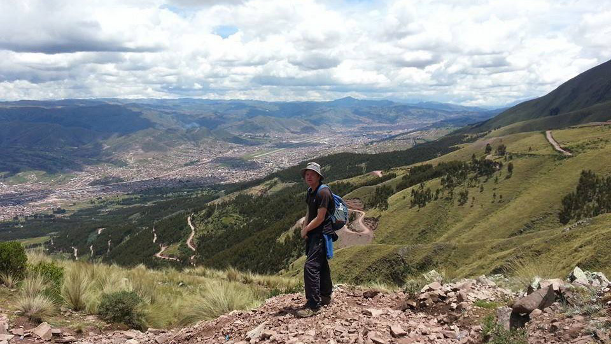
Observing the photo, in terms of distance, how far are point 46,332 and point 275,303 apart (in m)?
4.85

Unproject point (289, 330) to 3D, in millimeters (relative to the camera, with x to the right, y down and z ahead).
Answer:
(-292, 2972, 6418)

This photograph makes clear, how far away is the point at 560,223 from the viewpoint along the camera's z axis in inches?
1901

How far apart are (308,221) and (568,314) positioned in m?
5.03

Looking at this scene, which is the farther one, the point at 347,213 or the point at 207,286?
the point at 207,286

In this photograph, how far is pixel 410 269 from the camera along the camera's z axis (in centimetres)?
2958

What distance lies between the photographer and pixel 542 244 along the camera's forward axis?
22188 mm

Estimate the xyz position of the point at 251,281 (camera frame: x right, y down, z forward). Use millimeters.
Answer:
(-2371, 4755, 14938)

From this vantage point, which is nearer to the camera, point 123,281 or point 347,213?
point 347,213

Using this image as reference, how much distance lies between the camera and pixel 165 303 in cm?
1037

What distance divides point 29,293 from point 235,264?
65.4 meters

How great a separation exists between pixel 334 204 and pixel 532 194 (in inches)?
2537

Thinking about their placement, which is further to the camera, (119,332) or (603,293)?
(119,332)

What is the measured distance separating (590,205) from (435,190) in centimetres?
2608

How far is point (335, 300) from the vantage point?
27.2ft

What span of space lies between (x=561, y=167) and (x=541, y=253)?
57.7 meters

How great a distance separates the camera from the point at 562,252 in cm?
1939

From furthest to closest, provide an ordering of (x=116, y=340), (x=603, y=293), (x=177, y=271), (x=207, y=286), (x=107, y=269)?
(x=177, y=271)
(x=107, y=269)
(x=207, y=286)
(x=116, y=340)
(x=603, y=293)

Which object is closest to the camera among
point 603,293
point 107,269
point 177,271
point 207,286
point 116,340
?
point 603,293

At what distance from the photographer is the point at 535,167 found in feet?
232

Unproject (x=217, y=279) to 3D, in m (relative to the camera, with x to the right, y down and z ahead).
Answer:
(-3.66, 4.51, 14.33)

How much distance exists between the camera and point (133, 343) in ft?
23.9

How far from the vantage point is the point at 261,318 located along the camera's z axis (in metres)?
7.48
